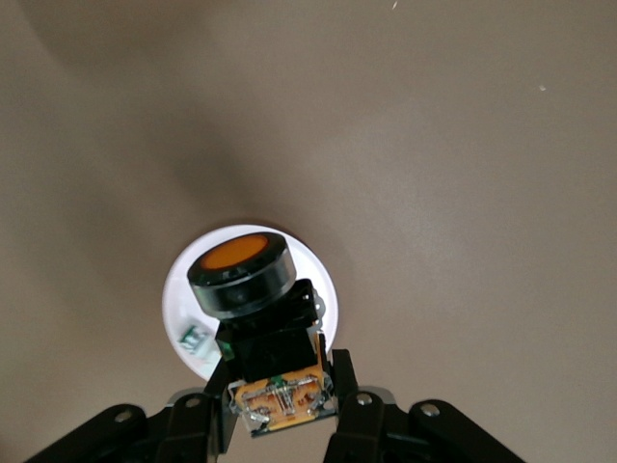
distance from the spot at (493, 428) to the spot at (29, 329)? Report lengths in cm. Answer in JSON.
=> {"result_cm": 54.1}
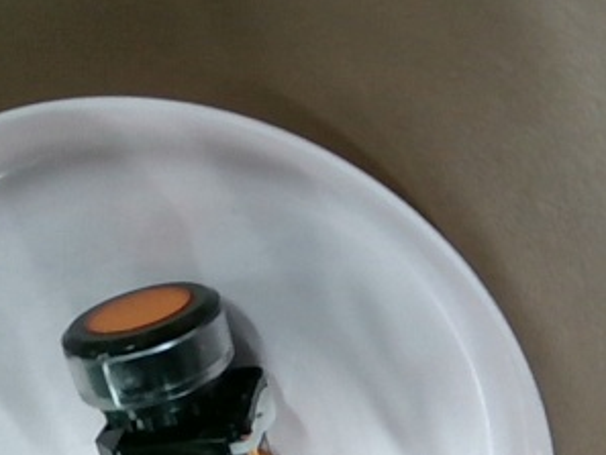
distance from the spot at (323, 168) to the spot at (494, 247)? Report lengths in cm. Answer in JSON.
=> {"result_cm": 4.5}
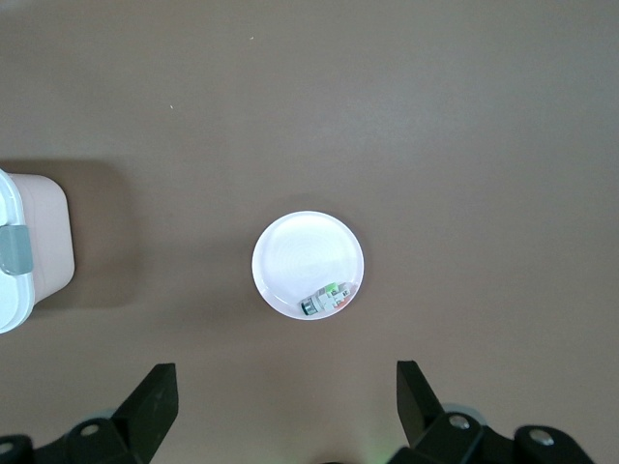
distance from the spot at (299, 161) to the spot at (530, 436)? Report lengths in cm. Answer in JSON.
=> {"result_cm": 54.7}
